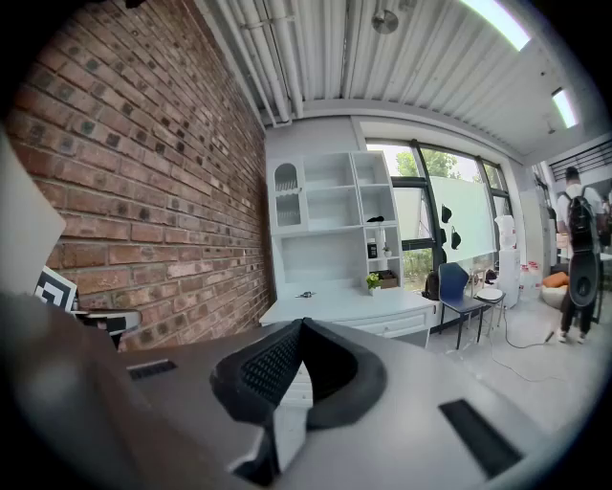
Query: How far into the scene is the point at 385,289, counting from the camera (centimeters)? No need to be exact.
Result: 100cm
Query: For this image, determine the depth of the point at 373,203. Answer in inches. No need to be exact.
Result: 48in
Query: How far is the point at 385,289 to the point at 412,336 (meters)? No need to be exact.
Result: 0.39m
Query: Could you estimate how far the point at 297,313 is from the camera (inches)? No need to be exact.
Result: 31in
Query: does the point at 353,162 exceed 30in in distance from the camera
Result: yes
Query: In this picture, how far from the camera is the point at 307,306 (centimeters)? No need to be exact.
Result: 88cm
